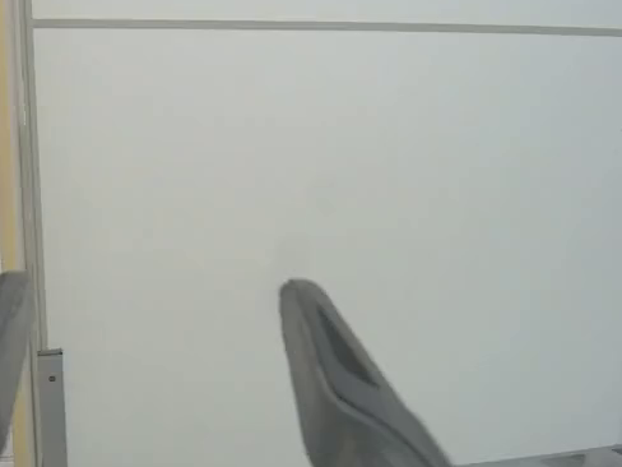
Prompt: Is the point at (465, 264) or is the point at (205, 24) the farther one from the camera?
A. the point at (205, 24)
B. the point at (465, 264)
Response: B

Prompt: From where the camera sits, does the point at (507, 274) lie nearer than the point at (77, 218)?
A. Yes
B. No
Response: B

Prompt: How far away does the point at (381, 126) sit from the point where this was shot?
A. 28.2 in
B. 44.5 in
Response: B

Prompt: How far off is the point at (195, 213) from whoever took this picture?
A. 21.0 in
B. 40.4 in
C. 10.9 in
Response: B

